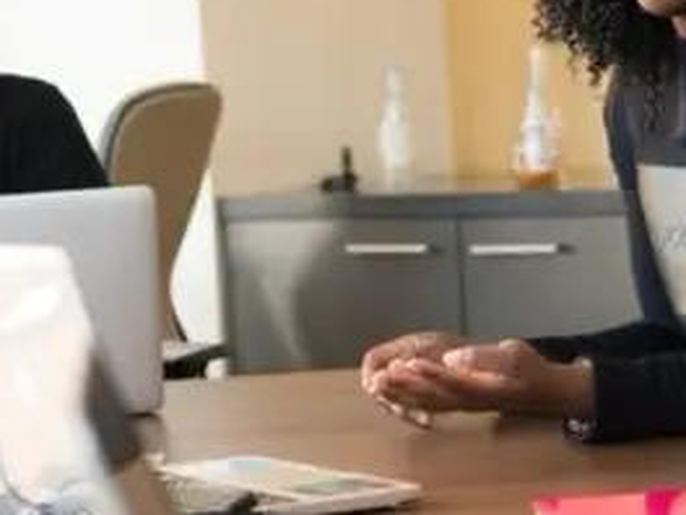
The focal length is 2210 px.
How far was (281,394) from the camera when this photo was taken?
250cm

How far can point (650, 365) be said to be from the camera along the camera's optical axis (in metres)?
2.05

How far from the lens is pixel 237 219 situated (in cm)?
458

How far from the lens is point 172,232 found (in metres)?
4.11

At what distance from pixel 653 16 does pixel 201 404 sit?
2.20ft

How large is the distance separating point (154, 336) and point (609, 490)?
2.03 ft

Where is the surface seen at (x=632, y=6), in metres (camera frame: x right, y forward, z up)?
(0.33, 2.51, 0.29)

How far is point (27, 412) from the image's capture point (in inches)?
51.5

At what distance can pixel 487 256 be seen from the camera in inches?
169

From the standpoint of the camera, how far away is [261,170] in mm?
4715

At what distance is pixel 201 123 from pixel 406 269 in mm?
558

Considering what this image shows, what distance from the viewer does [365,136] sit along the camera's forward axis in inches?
189

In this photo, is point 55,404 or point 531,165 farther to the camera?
point 531,165

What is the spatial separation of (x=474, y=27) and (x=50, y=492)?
11.0 ft

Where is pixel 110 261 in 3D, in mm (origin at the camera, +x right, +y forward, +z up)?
(-228, 2180, -4)

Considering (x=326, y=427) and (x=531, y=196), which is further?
(x=531, y=196)

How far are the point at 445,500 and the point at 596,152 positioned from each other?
295 cm

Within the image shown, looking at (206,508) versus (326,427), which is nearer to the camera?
(206,508)

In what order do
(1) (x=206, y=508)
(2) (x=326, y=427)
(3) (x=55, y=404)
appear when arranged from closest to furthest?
1. (3) (x=55, y=404)
2. (1) (x=206, y=508)
3. (2) (x=326, y=427)

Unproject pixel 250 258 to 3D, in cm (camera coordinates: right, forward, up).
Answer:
(-19, 459, 0)

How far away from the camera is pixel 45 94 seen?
3291mm

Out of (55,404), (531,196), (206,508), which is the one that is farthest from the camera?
(531,196)

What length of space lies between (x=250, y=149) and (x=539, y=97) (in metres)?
0.62
